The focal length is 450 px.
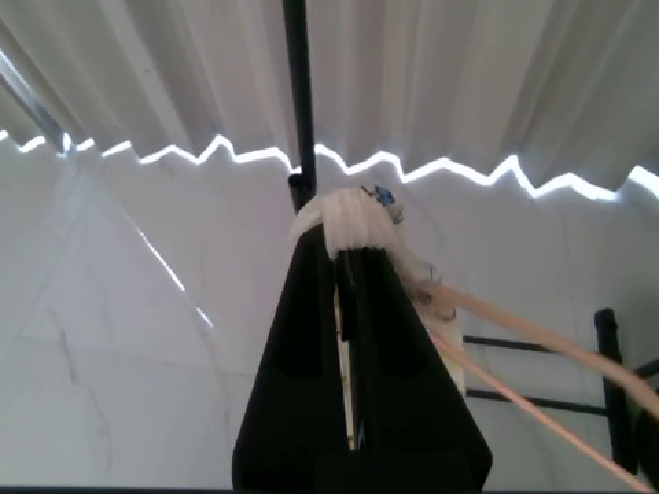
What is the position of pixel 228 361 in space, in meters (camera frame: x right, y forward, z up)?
(-0.288, 1.256, -0.327)

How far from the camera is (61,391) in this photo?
1.23 metres

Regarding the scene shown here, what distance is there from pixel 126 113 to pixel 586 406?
5.011ft

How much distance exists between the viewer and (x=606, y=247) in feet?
4.42

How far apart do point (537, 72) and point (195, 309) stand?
1.09 meters

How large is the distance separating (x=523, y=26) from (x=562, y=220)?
25.32 inches

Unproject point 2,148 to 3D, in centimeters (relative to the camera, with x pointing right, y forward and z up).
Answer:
(-122.0, 156.8, 36.7)

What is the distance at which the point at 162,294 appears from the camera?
1341 mm

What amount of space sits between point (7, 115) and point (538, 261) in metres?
1.80

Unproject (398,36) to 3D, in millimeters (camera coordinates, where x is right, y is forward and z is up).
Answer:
(158, 1051, 488)

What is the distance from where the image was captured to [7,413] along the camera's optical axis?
3.980ft

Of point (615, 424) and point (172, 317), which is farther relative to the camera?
point (172, 317)

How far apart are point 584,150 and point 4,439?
1.80m

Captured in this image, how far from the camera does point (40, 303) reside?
4.413 feet

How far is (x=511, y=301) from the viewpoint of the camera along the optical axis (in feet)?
4.25

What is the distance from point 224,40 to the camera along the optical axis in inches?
43.64

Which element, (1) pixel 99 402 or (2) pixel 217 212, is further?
(2) pixel 217 212

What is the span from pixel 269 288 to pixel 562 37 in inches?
37.29

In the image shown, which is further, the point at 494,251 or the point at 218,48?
the point at 494,251

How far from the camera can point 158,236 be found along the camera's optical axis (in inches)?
55.71

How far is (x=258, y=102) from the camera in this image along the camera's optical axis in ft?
4.23
